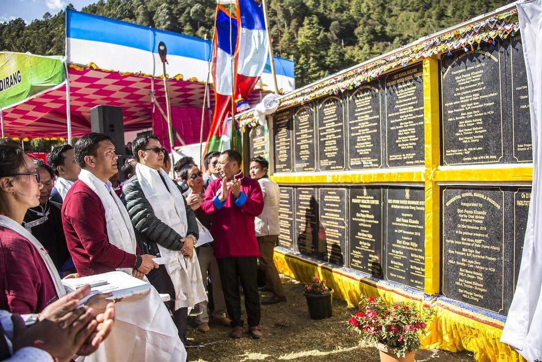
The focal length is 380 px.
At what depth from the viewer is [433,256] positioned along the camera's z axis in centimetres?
347

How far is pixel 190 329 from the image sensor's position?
13.7ft

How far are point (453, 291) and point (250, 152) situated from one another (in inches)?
171

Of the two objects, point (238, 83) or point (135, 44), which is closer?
point (238, 83)

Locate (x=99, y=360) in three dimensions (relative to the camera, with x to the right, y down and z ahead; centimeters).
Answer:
(-88, 92, 196)

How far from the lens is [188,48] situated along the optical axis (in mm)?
8836

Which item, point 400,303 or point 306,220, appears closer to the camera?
point 400,303

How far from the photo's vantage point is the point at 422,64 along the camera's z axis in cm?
361

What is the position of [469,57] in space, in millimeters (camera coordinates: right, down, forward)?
(1664, -1032, 3193)

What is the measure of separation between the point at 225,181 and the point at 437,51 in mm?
2237

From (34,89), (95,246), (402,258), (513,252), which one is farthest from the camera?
(34,89)

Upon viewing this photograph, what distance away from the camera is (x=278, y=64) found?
10.2m

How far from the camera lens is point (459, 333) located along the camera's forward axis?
317cm

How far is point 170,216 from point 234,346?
1.45 metres

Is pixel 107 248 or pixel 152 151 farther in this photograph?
pixel 152 151

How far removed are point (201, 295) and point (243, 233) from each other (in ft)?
2.38

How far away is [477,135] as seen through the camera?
315cm

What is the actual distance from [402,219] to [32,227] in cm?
327

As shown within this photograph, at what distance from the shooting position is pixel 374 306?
3109mm

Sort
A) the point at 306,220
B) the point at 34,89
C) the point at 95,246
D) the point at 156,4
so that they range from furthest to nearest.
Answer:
the point at 156,4
the point at 34,89
the point at 306,220
the point at 95,246

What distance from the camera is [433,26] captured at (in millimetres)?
47000

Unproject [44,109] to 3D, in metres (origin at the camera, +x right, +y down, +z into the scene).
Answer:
(-6.12, -1.92, 10.27)

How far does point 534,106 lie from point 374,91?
6.06 ft
